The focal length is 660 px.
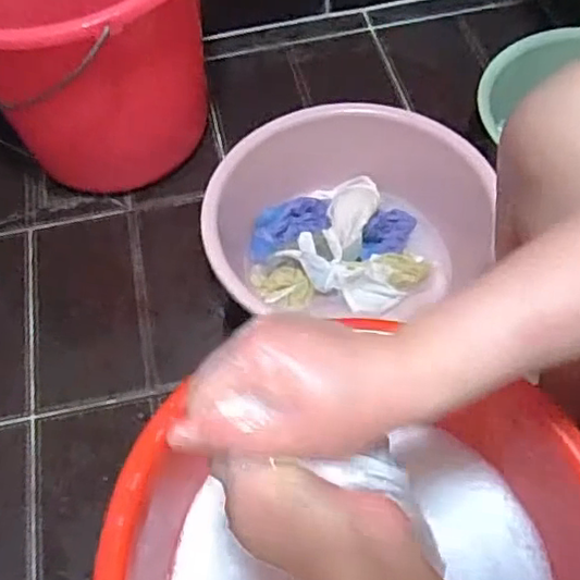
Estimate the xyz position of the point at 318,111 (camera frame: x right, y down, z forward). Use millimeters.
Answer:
(35, -233, 873)

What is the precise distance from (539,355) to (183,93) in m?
0.728

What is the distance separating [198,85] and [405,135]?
30.2 centimetres

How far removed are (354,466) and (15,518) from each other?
607 mm

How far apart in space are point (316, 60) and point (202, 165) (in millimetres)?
307

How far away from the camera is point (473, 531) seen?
54.3 cm

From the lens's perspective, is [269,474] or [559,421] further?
[559,421]

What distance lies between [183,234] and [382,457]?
2.175ft

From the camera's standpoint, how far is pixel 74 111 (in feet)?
2.727

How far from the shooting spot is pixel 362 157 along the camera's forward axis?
0.911 metres

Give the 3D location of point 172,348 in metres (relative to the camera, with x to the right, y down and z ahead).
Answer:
(-0.156, 0.077, 0.860)

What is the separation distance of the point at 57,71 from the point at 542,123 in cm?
56.8

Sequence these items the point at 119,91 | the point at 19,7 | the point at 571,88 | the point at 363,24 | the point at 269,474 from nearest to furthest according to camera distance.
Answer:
the point at 269,474, the point at 571,88, the point at 119,91, the point at 19,7, the point at 363,24

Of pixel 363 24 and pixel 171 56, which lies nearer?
pixel 171 56

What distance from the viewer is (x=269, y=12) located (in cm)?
117.4

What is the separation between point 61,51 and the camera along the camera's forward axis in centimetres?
73.5

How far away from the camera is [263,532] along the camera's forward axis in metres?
0.301

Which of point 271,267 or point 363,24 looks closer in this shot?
point 271,267

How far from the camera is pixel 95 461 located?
76.1 cm

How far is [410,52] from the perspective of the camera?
115.9 centimetres

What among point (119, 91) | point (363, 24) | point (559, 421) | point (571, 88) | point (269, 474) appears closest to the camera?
point (269, 474)

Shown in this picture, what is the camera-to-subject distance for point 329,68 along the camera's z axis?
1168mm

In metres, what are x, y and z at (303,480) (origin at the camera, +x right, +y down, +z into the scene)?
(0.005, 0.088, 0.308)
